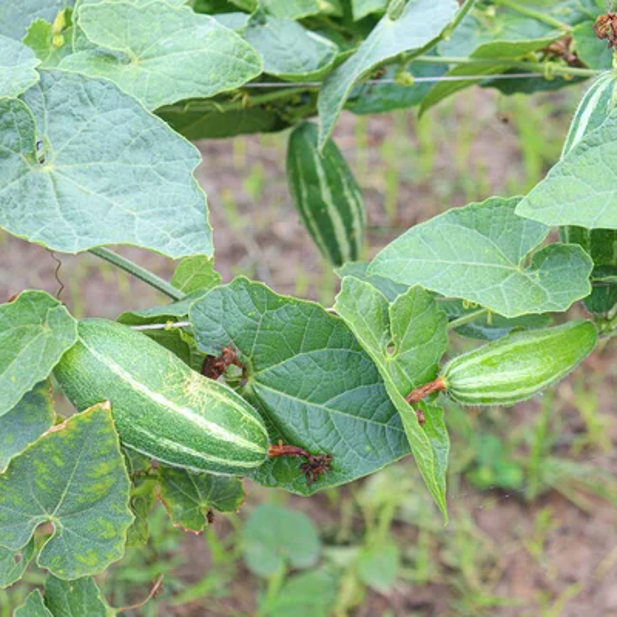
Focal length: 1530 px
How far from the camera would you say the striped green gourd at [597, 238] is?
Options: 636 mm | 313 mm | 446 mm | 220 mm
636 mm
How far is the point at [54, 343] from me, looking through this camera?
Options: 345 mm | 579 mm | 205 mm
579 mm
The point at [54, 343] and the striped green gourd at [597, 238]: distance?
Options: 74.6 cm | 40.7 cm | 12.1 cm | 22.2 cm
22.2 cm
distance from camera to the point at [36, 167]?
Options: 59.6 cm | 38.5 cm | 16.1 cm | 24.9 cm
59.6 cm
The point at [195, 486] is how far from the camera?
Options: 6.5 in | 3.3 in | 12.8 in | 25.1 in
25.1 in
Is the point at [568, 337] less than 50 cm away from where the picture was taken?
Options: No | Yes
No
